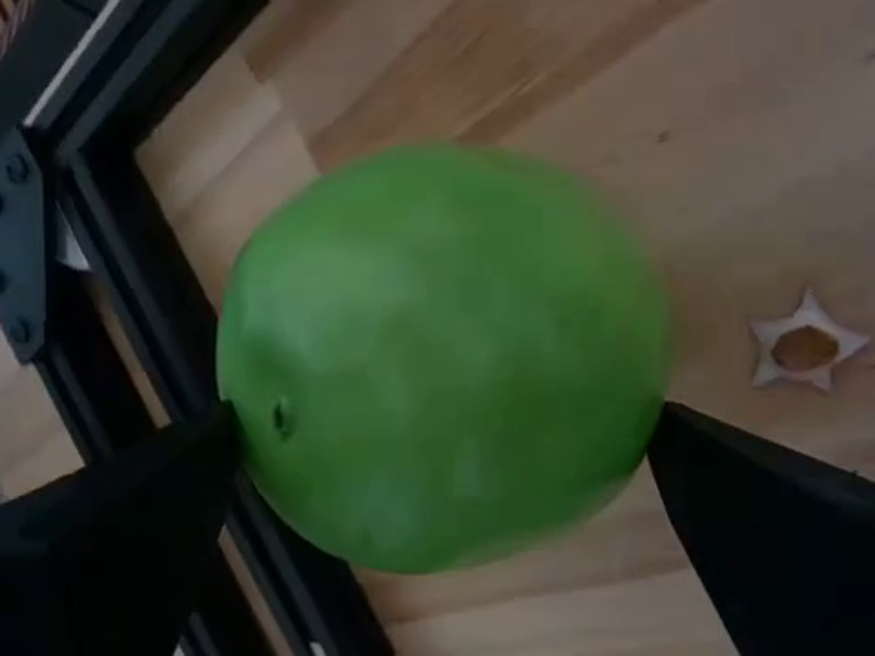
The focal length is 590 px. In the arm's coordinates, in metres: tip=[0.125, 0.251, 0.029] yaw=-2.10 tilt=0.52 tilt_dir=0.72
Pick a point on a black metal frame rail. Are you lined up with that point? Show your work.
Black metal frame rail: at (137, 270)
Going straight down, the gripper lands at: (456, 435)
Offset right in the picture ≈ -0.126 m
Offset up in the picture ≈ 0.024 m
Picture right, in the arm's axes = (cos(yaw), sin(yaw)) = (cos(-2.10), sin(-2.10)) = (-0.505, -0.863)
Picture up, in the arm's axes = (-sin(yaw), cos(yaw)) = (0.863, -0.505)
Move = offset right × picture right + offset up × picture up = -0.126 × (-0.505, -0.863) + 0.024 × (0.863, -0.505) = (0.084, 0.097) m
Goal = tip + move = (0.125, 0.251) + (0.084, 0.097) = (0.209, 0.348) m
Distance to move = √(0.084² + 0.097²) = 0.128 m
Lined up (within 0.02 m)? 0.128 ≥ 0.02, so no
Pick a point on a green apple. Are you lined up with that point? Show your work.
Green apple: at (442, 356)
Going straight down, the gripper lands at: (456, 435)
Offset right in the picture ≈ 0.006 m, after correcting for the viewing angle (in raw pixels, the point is left of the landing spot)
Offset up in the picture ≈ 0.020 m
Picture right, in the arm's axes = (cos(yaw), sin(yaw)) = (cos(-2.10), sin(-2.10)) = (-0.505, -0.863)
Picture up, in the arm's axes = (-sin(yaw), cos(yaw)) = (0.863, -0.505)
Move = offset right × picture right + offset up × picture up = 0.006 × (-0.505, -0.863) + 0.020 × (0.863, -0.505) = (0.014, -0.015) m
Goal = tip + move = (0.125, 0.251) + (0.014, -0.015) = (0.139, 0.236) m
Distance to move = √(0.014² + (-0.015)²) = 0.021 m
Lined up (within 0.02 m)? 0.021 ≥ 0.02, so no
